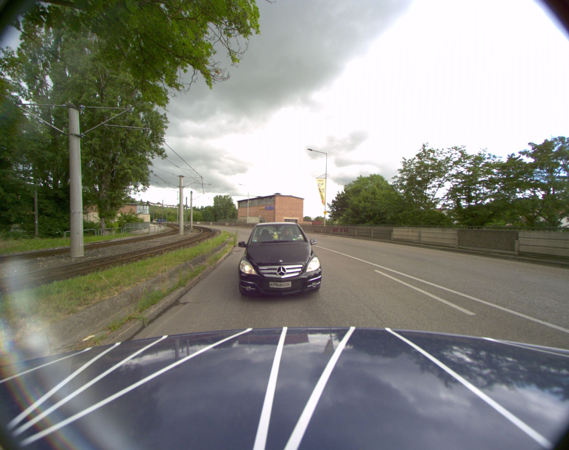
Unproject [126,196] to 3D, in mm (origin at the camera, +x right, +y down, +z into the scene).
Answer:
(-17970, -3438, 22545)

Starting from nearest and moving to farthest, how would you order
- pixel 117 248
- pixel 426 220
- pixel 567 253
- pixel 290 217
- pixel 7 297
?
pixel 7 297 → pixel 567 253 → pixel 117 248 → pixel 426 220 → pixel 290 217

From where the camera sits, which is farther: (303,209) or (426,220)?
(303,209)

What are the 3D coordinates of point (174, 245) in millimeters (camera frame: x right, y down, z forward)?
(-8481, 1357, 15298)

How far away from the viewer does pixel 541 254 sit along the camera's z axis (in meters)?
6.56

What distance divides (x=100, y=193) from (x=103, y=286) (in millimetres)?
23406

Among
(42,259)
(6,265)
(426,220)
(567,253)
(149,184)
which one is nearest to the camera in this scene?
(567,253)

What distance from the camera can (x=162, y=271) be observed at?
5.60 m

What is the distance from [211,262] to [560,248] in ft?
37.0

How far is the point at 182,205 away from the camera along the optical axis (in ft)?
72.2

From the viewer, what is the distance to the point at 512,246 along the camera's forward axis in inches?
289

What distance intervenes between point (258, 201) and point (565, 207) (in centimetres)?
5729

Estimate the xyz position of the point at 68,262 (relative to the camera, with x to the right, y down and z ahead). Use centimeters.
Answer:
(-915, 150, 843)

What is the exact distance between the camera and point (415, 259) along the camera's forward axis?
8.48 m

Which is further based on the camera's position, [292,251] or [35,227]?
[35,227]

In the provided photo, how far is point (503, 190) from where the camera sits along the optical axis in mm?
13367

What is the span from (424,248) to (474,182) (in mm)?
10131

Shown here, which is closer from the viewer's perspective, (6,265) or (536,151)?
(6,265)

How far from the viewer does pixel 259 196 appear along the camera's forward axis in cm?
7121

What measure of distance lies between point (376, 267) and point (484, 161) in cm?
1542

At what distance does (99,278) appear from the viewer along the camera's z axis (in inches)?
217

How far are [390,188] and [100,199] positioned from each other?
3074 centimetres

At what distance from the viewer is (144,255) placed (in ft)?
34.9
